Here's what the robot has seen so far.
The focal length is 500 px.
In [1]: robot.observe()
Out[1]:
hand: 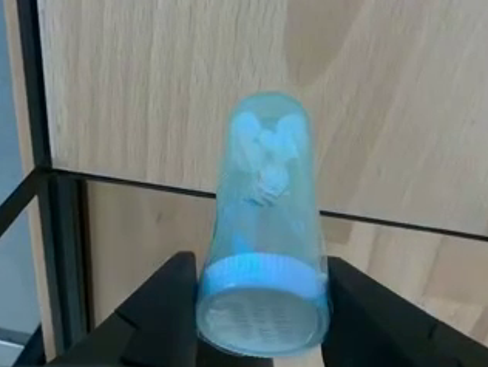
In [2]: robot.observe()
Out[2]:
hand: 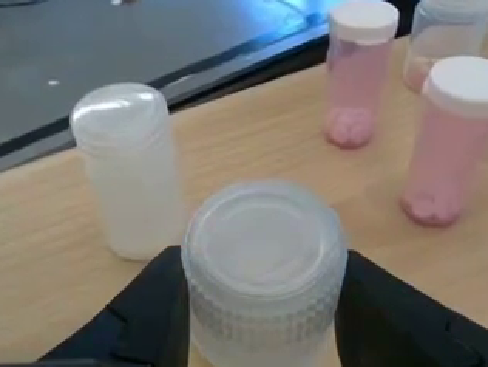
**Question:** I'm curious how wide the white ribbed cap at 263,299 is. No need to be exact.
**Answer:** 3 cm

